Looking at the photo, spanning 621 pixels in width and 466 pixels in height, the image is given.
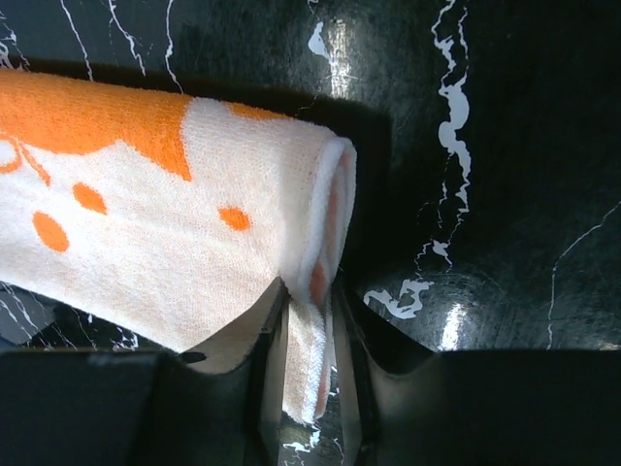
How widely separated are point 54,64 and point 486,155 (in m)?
0.170

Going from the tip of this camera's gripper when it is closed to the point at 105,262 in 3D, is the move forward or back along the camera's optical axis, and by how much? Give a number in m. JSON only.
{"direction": "forward", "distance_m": 0.039}

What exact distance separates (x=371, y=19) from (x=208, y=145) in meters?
0.057

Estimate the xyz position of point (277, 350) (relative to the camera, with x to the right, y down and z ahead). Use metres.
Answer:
(-0.011, 0.034, 0.115)

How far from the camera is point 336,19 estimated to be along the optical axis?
0.100 m

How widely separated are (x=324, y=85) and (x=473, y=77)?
0.133ft

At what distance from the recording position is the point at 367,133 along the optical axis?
0.113 metres

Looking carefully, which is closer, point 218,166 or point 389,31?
point 389,31

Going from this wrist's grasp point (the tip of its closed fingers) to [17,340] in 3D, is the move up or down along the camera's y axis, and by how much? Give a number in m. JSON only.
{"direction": "down", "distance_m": 0.093}

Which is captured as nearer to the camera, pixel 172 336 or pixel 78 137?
pixel 78 137

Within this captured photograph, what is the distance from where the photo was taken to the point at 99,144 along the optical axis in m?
0.134

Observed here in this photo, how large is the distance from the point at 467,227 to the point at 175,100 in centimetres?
10.0

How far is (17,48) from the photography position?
159 millimetres

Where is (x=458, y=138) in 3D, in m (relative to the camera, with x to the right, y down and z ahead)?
(0.039, -0.027, 0.102)

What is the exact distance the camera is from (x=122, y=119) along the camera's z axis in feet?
0.411

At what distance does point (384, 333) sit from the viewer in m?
0.091

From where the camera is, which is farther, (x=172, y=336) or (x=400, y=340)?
(x=172, y=336)

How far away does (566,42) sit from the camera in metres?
0.082

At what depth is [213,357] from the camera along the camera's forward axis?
74mm

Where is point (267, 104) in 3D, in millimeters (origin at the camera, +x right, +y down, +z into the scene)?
(-15, -43, 122)

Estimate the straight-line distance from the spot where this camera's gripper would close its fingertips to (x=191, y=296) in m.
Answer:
0.057

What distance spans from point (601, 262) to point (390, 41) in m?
0.083

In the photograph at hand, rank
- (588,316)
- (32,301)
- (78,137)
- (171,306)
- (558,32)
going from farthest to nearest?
1. (32,301)
2. (171,306)
3. (78,137)
4. (588,316)
5. (558,32)

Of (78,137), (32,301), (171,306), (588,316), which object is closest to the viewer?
(588,316)

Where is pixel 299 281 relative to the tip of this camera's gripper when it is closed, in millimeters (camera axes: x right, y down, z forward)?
(-3, -5, -22)

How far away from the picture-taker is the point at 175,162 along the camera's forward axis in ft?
0.402

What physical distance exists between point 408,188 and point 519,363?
0.287ft
